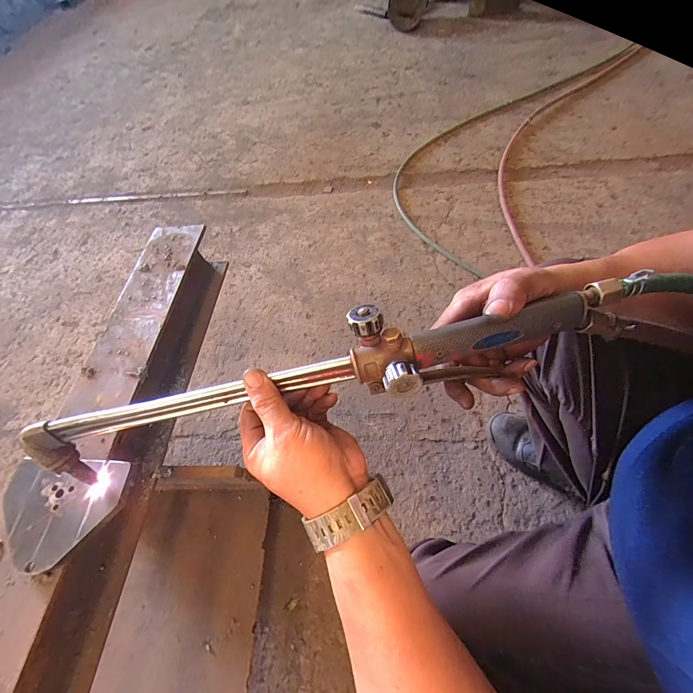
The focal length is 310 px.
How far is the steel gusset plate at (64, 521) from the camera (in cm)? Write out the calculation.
Edges: (2, 501), (119, 501)
True span: about 12.6 cm
Span in the image = 119 - 2 = 117 px
Depth = focal length * true span / span in the image = 310 * 12.6 / 117 = 33.4 cm
